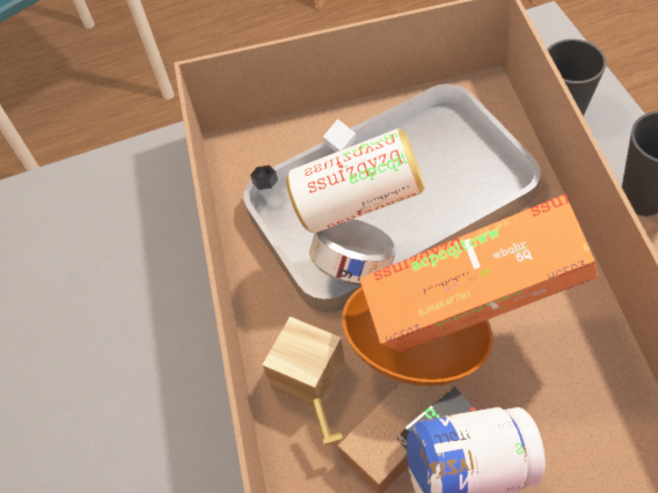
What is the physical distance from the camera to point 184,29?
2188 mm

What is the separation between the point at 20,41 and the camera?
222.1 centimetres

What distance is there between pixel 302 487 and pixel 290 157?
1.308 ft

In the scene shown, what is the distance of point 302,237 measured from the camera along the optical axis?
901mm

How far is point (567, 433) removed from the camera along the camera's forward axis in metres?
0.755

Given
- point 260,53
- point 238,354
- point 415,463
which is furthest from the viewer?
point 260,53

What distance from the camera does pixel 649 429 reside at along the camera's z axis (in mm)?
750

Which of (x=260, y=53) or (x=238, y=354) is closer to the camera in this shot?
(x=238, y=354)

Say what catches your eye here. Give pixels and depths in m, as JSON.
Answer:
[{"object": "hex key", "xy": [323, 425], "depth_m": 0.735}, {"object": "box", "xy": [479, 276], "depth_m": 0.687}, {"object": "can", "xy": [355, 182], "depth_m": 0.748}]

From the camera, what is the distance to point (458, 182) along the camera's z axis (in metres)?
0.924

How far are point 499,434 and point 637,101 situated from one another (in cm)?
149.9

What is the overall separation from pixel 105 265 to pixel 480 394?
1.435ft

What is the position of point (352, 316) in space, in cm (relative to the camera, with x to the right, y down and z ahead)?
(2.3, 6.7, 76.8)

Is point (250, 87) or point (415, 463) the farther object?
point (250, 87)

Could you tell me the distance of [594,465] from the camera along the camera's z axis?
2.416 feet

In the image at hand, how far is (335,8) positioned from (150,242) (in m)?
1.428

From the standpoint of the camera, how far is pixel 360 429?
738 millimetres

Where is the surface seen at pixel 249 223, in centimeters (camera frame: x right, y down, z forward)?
(-9.1, -2.6, 92.2)
